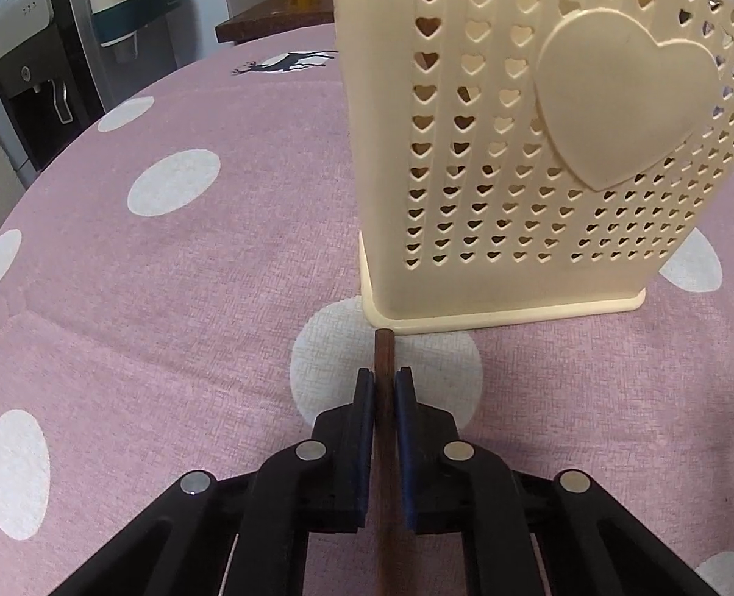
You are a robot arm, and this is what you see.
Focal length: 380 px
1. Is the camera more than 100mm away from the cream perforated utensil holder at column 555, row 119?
no
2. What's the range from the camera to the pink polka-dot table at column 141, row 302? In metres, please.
approximately 0.159m
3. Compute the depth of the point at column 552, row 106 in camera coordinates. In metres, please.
approximately 0.065m
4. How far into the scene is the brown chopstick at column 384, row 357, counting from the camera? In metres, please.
approximately 0.134m
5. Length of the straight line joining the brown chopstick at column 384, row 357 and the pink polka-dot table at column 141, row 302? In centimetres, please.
approximately 12.1cm
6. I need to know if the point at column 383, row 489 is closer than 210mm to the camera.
yes
